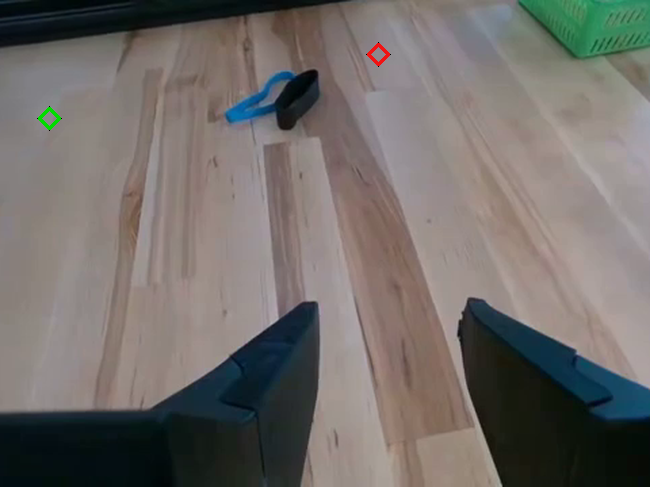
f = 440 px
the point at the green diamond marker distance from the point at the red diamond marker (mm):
295
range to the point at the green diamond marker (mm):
389
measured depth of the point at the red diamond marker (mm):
409
